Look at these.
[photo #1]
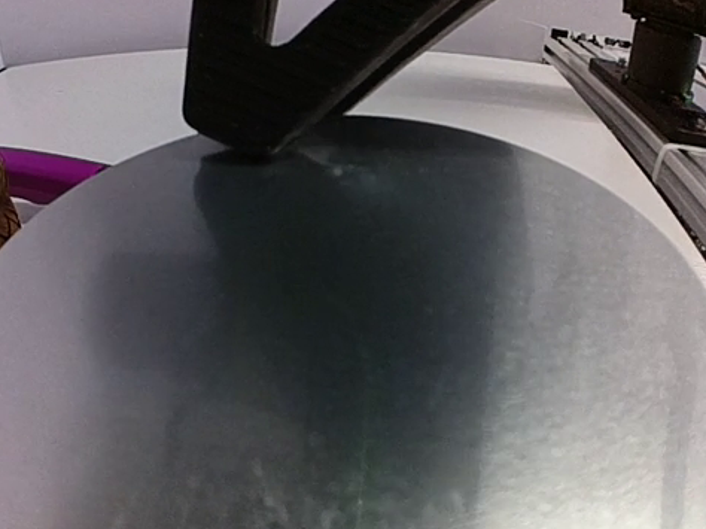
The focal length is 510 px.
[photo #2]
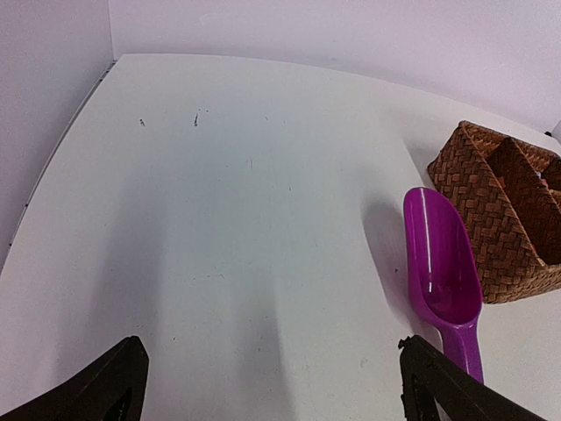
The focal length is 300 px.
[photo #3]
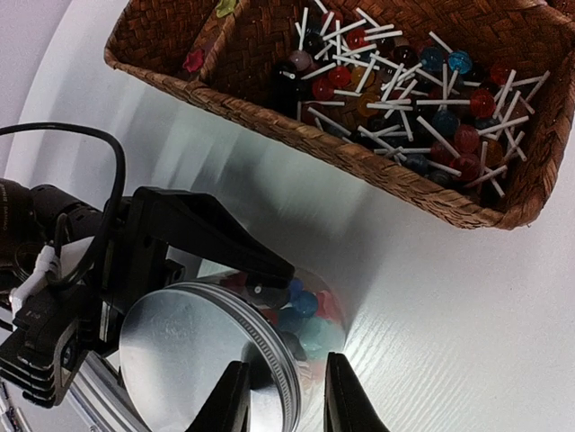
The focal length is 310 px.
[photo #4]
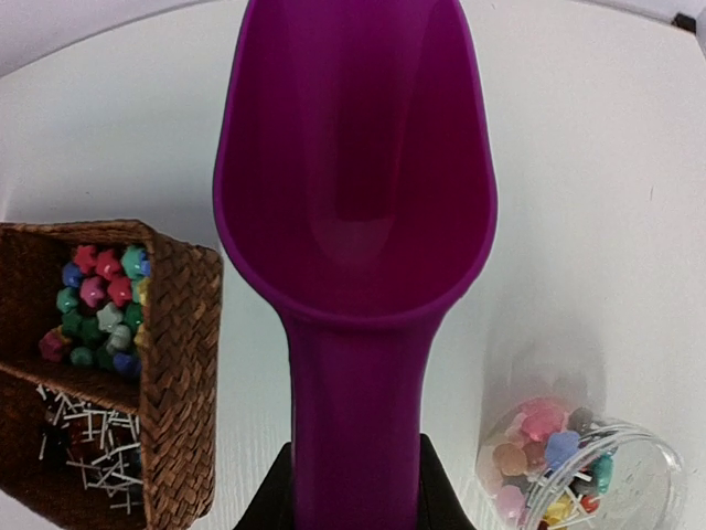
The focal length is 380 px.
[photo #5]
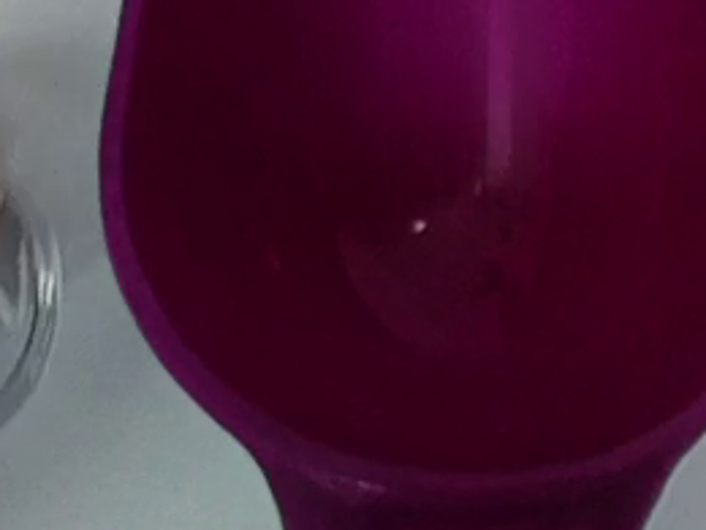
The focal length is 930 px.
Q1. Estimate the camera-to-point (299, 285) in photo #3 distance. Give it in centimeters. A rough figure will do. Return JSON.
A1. {"value_cm": 16}

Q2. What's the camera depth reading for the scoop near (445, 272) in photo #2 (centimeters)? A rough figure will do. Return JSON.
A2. {"value_cm": 23}

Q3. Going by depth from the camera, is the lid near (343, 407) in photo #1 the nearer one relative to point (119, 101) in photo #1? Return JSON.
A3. {"value": true}

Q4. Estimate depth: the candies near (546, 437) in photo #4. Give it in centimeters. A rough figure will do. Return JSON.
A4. {"value_cm": 16}

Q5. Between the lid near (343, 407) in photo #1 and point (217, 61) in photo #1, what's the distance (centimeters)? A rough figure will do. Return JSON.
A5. {"value_cm": 5}

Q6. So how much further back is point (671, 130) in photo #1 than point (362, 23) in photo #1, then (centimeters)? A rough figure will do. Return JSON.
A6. {"value_cm": 25}

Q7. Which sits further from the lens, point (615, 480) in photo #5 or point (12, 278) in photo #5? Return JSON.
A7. {"value": "point (12, 278) in photo #5"}

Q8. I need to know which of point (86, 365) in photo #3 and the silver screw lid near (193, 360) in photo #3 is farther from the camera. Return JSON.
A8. {"value": "point (86, 365) in photo #3"}

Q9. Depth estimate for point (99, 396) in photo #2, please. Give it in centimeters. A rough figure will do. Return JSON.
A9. {"value_cm": 6}

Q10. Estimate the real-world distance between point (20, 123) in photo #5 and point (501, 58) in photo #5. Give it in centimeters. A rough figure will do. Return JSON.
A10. {"value_cm": 24}

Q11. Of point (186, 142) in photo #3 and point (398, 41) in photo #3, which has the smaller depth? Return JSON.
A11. {"value": "point (398, 41) in photo #3"}

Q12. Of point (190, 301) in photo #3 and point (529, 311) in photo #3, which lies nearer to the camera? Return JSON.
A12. {"value": "point (190, 301) in photo #3"}

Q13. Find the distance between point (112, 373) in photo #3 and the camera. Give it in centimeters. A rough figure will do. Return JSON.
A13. {"value_cm": 27}

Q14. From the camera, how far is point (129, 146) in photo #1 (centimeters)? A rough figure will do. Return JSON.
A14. {"value_cm": 31}

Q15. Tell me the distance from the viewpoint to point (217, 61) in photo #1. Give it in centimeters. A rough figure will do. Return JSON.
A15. {"value_cm": 6}

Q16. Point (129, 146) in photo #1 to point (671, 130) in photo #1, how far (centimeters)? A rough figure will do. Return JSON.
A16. {"value_cm": 38}

